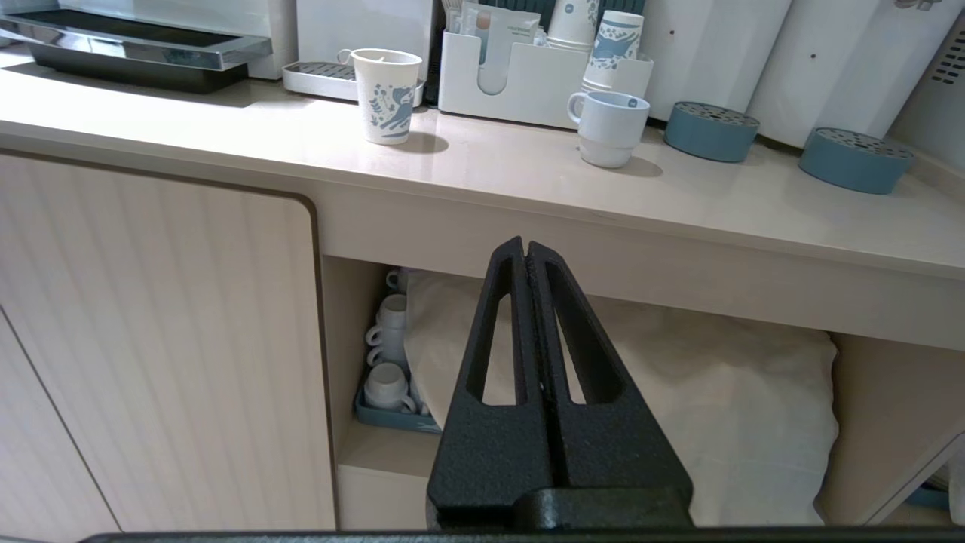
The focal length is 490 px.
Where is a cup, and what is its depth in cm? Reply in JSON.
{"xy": [611, 119], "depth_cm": 54.8}
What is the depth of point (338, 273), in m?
0.618
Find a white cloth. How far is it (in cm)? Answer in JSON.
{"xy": [732, 374], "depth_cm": 74.0}
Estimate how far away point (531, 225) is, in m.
0.498
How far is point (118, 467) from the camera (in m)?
0.791
